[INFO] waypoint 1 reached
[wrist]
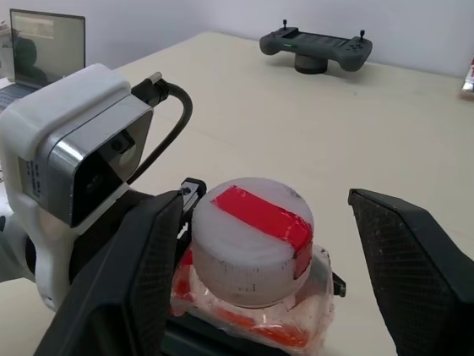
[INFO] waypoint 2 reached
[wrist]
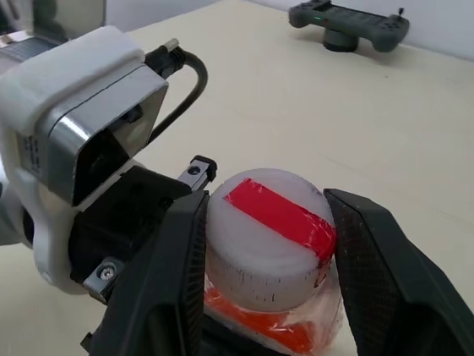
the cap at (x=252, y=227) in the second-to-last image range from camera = 0.102 metres
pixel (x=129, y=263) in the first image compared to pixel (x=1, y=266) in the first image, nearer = pixel (x=129, y=263) in the first image
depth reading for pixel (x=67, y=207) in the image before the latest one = 0.117 metres
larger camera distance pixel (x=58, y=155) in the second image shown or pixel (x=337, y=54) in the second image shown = pixel (x=337, y=54) in the second image shown
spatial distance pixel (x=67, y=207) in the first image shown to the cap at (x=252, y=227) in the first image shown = 0.067 metres
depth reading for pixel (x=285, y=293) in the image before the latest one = 0.104 metres
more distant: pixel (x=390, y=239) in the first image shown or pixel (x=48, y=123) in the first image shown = pixel (x=48, y=123) in the first image shown
